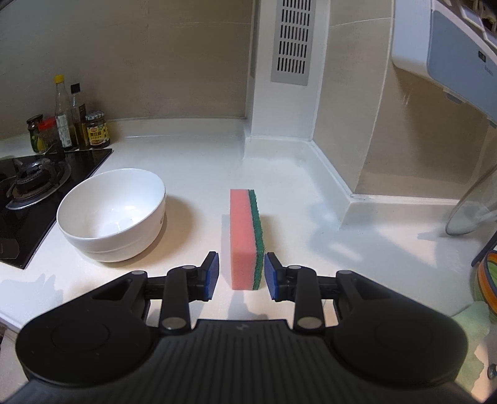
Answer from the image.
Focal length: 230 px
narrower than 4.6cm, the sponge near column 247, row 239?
Yes.

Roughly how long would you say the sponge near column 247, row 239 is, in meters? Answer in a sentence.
Tip to tip, the sponge near column 247, row 239 measures about 0.127m.

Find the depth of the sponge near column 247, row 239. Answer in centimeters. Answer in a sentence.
The camera sees the sponge near column 247, row 239 at a depth of 23.2cm.

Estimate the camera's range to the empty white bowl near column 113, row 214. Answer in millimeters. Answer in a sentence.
The camera is separated from the empty white bowl near column 113, row 214 by 329mm.

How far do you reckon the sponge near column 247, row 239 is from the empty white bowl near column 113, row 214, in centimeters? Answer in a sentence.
From the sponge near column 247, row 239 to the empty white bowl near column 113, row 214 it is 23.1cm.

